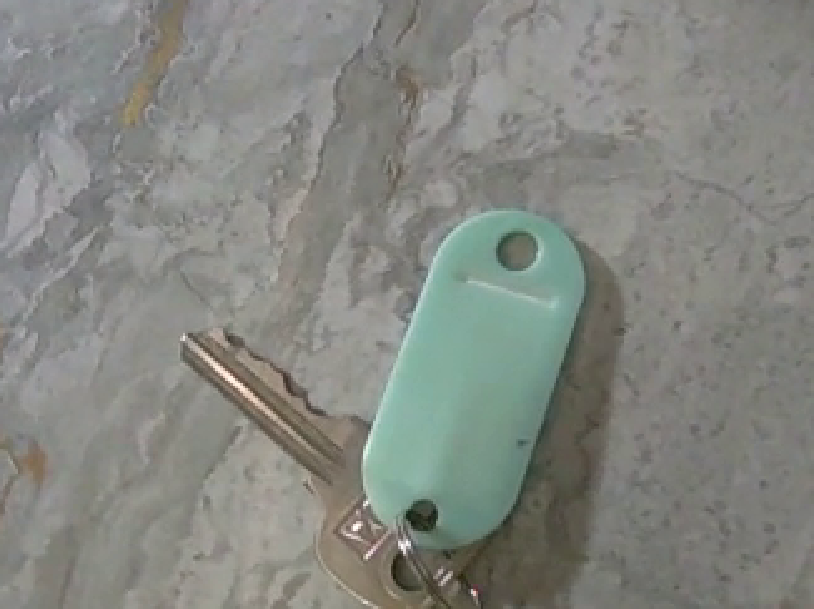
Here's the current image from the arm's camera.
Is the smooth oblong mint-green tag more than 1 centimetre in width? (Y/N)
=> Y
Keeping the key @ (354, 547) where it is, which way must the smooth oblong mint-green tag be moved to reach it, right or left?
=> left
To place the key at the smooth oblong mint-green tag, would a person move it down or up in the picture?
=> up
